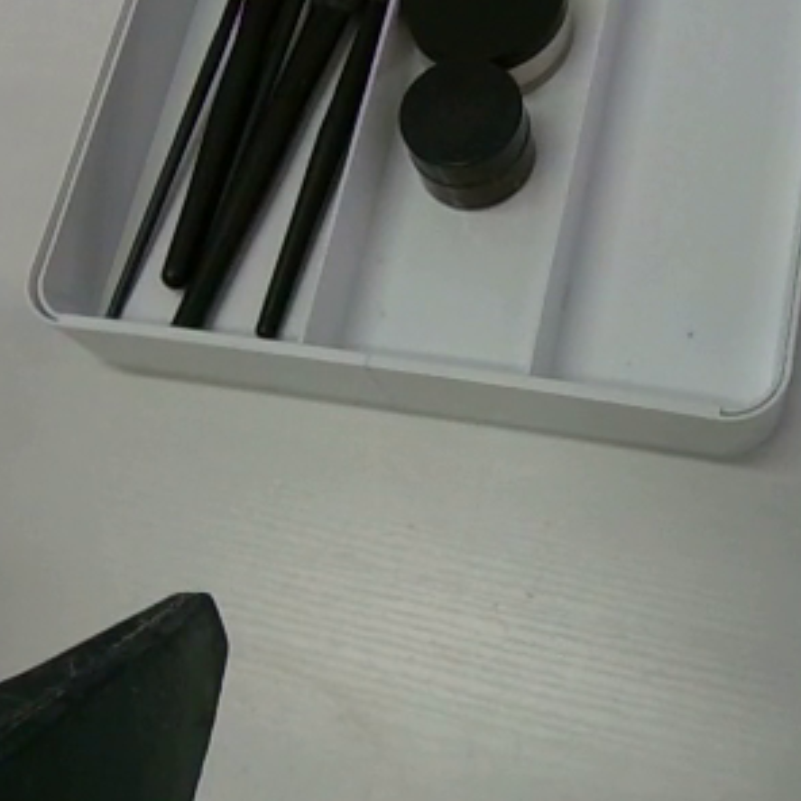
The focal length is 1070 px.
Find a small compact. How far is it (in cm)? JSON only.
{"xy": [464, 109], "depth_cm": 37.9}
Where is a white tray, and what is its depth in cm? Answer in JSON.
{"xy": [621, 304], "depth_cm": 38.4}
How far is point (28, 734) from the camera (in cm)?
9.5
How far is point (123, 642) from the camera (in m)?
0.122
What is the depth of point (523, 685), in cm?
35.5
